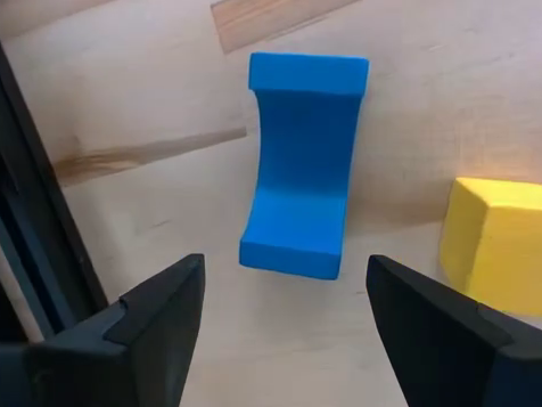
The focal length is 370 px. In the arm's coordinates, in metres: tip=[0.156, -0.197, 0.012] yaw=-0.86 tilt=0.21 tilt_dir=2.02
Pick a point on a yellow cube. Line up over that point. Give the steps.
Yellow cube: at (531, 238)
Where the gripper would land: (294, 266)
Gap right in the picture ~ 0.061 m
Gap up in the picture ~ 0.015 m
Picture right, in the arm's axes = (cos(yaw), sin(yaw)) = (cos(-0.86), sin(-0.86)) = (0.652, -0.758)
Picture up, in the arm's axes = (-sin(yaw), cos(yaw)) = (0.758, 0.652)
Move = gap right * picture right + gap up * picture up = 0.061 * (0.652, -0.758) + 0.015 * (0.758, 0.652) = (0.051, -0.036) m
Goal = tip + move = (0.156, -0.197) + (0.051, -0.036) = (0.207, -0.233) m
Distance to move = sqrt(0.051**2 + (-0.036)**2) = 0.062 m
Already lined up (within 0.02 m)? 0.062 >= 0.02, so no
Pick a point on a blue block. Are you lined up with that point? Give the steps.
Blue block: at (313, 137)
Where the gripper would land: (294, 266)
Gap right in the picture ~ 0.004 m
Gap up in the picture ~ 0.038 m
Picture right, in the arm's axes = (cos(yaw), sin(yaw)) = (cos(-0.86), sin(-0.86)) = (0.652, -0.758)
Picture up, in the arm's axes = (-sin(yaw), cos(yaw)) = (0.758, 0.652)
Move = gap right * picture right + gap up * picture up = 0.004 * (0.652, -0.758) + 0.038 * (0.758, 0.652) = (0.031, 0.022) m
Goal = tip + move = (0.156, -0.197) + (0.031, 0.022) = (0.187, -0.175) m
Distance to move = sqrt(0.031**2 + 0.022**2) = 0.038 m
Lined up (within 0.02 m)? 0.038 >= 0.02, so no
